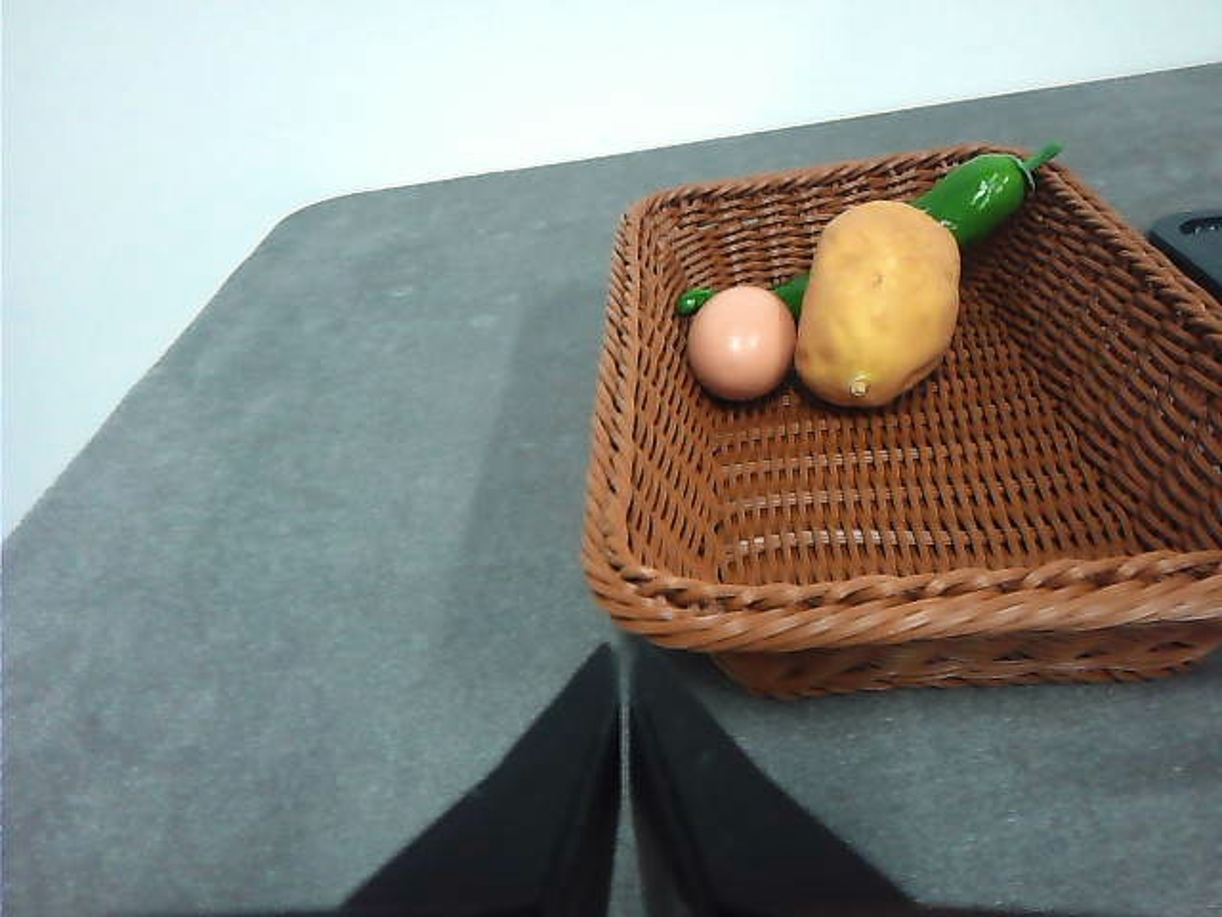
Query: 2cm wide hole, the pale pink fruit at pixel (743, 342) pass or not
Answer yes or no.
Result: No
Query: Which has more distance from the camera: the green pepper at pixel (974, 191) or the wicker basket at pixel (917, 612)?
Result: The green pepper
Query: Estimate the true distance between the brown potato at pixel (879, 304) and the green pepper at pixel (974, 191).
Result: Approximately 11.1cm
